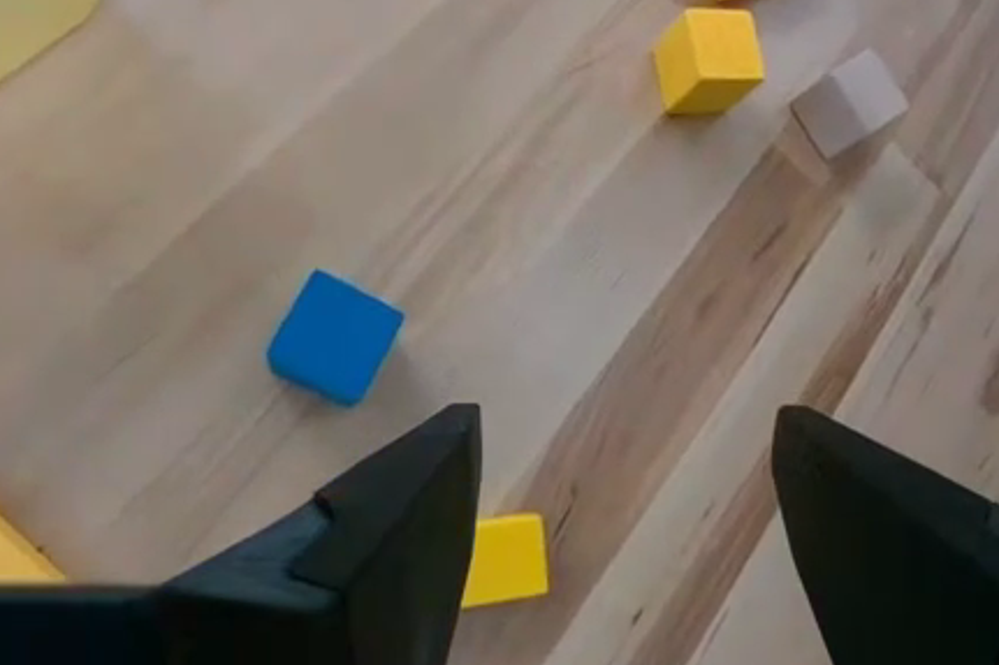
> Turn this picture through a half turn: is the small blue cube at (339, 330) then on the right or left of it?
(1) left (2) right
(2)
> A gripper heading camera-right to come level with the small blue cube at (339, 330) halts here. Which error is this, stopped short or overshot?
(1) overshot (2) stopped short
(1)
